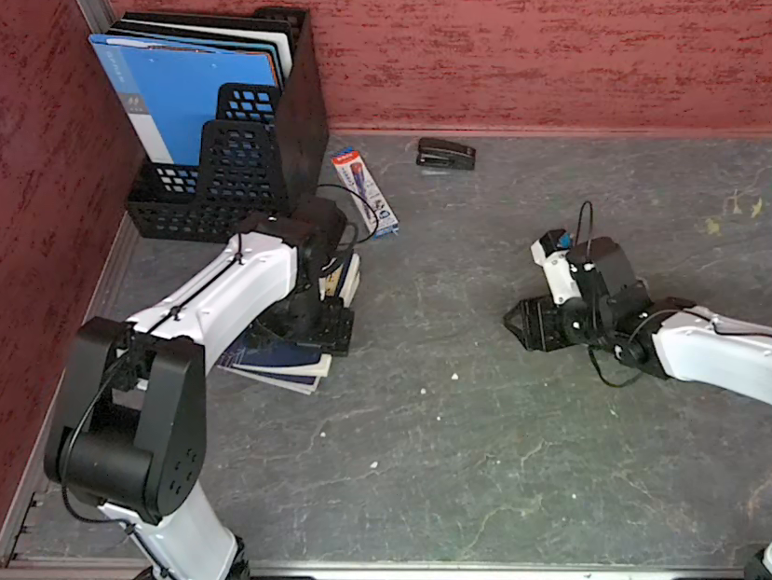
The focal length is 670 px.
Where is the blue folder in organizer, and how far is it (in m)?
(169, 91), 0.940 m
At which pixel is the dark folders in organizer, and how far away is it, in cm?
(184, 28), 92.6 cm
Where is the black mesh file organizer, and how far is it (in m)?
(267, 145), 0.882 m
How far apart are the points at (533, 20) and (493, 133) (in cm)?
25.4
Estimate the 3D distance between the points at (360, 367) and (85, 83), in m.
0.601
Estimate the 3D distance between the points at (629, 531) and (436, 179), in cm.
61.1
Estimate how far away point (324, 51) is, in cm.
112.5
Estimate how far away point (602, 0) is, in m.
1.046
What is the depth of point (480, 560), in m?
0.798
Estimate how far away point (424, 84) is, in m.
1.176
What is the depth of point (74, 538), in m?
0.809
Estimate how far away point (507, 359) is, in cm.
95.6
